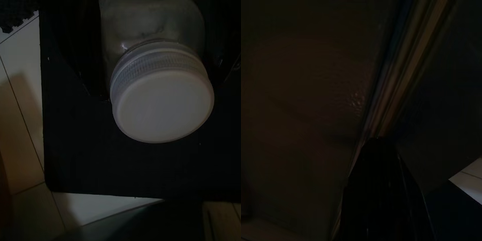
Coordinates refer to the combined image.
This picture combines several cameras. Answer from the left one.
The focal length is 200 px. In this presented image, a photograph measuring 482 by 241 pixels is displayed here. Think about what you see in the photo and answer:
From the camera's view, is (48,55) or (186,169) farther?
(48,55)

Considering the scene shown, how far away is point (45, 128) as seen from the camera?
0.807 meters

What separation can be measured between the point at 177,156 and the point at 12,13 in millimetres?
821

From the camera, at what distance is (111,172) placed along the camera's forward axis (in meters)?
0.710

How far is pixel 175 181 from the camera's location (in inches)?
25.22

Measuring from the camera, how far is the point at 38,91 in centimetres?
81.8

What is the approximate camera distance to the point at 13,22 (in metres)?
0.843

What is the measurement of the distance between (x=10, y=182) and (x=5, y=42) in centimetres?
58.0

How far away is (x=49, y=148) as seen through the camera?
2.621 feet

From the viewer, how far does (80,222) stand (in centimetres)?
75.6

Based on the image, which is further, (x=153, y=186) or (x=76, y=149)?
(x=76, y=149)

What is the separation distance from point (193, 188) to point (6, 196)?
2.368 ft

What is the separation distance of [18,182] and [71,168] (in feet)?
0.840

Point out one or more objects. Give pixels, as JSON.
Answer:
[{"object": "white screw lid", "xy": [163, 103]}]

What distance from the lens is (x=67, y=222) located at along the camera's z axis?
0.779m

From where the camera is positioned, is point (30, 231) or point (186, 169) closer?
point (186, 169)

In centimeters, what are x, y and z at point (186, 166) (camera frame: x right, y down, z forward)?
(20.8, 14.5, 63.0)

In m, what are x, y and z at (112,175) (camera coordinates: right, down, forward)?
(-0.026, 0.194, 0.709)
